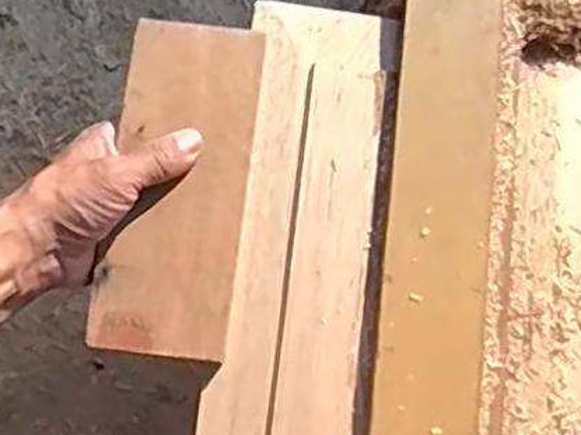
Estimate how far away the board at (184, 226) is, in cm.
51.9
